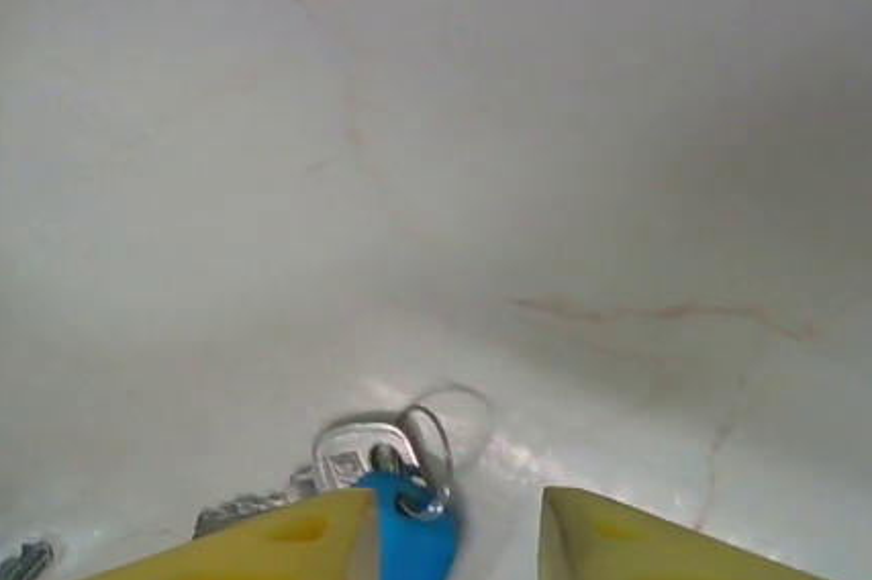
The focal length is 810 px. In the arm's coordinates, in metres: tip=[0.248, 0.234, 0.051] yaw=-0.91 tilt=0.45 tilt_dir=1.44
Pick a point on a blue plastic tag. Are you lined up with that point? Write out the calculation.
Blue plastic tag: at (407, 574)
Where the gripper would land: (535, 419)
Error right in the image ≈ -0.021 m
Error up in the image ≈ -0.028 m
Image right, in the arm's axes = (cos(yaw), sin(yaw)) = (cos(-0.91), sin(-0.91)) = (0.614, -0.790)
Image up, in the arm's axes = (-sin(yaw), cos(yaw)) = (0.790, 0.614)
Move = error right × image right + error up × image up = -0.021 × (0.614, -0.790) + (-0.028) × (0.790, 0.614) = (-0.035, -0.001) m
Goal = tip + move = (0.248, 0.234) + (-0.035, -0.001) = (0.213, 0.233) m
Distance to move = √((-0.035)² + (-0.001)²) = 0.035 m
Lined up (within 0.02 m)? 0.035 ≥ 0.02, so no
